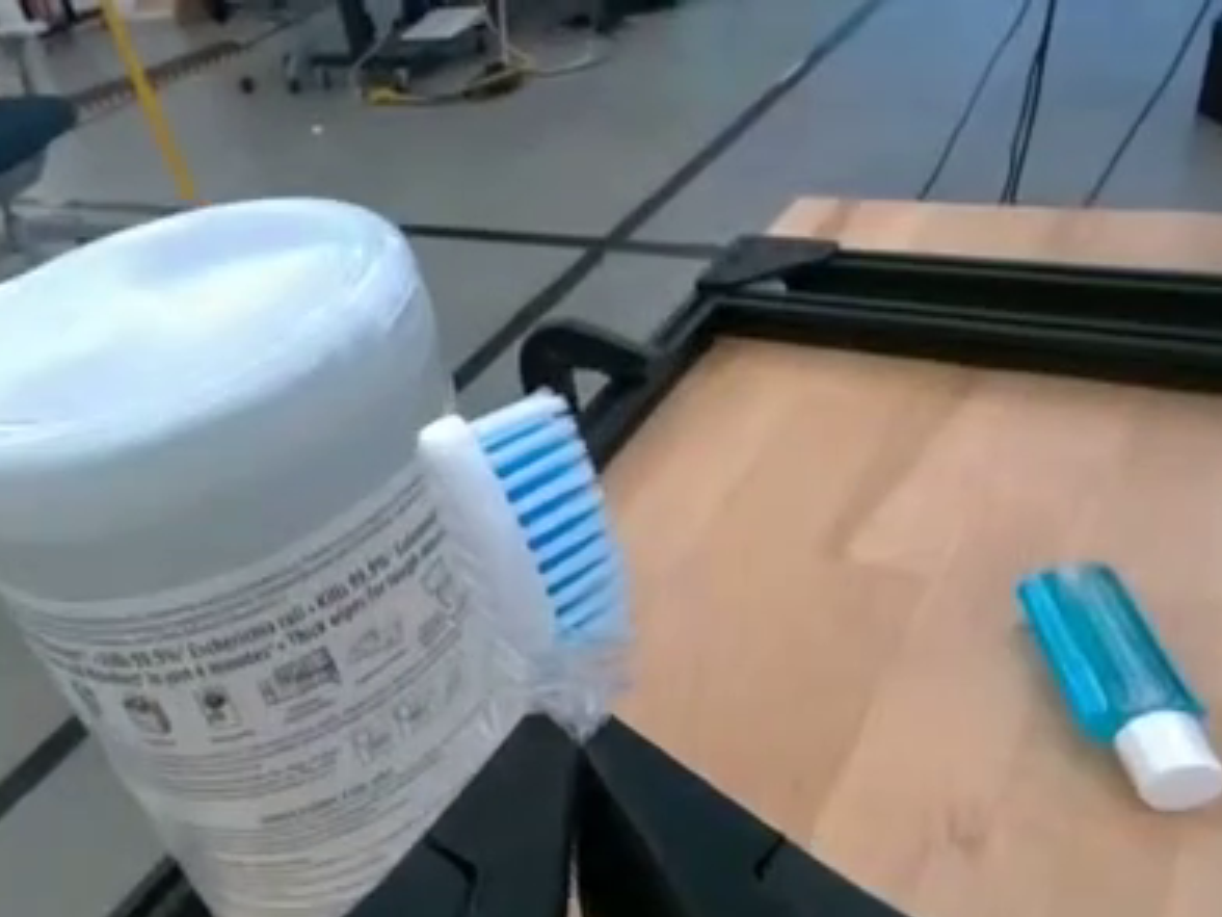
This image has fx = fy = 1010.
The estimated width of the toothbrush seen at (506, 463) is 0.6 inches.
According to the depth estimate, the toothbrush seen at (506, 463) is 4.1 inches from the camera.
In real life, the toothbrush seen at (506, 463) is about 1.0 inches long.
